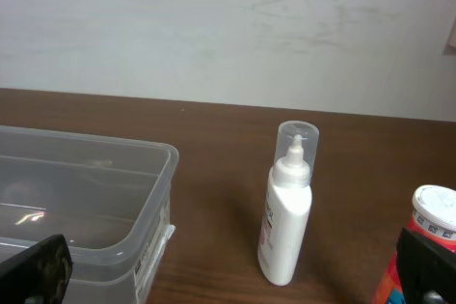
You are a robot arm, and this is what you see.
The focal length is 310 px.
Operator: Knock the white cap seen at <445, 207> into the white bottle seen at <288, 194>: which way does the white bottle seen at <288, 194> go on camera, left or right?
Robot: Left
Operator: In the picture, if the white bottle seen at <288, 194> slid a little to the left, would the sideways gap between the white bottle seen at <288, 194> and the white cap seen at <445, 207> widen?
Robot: Yes
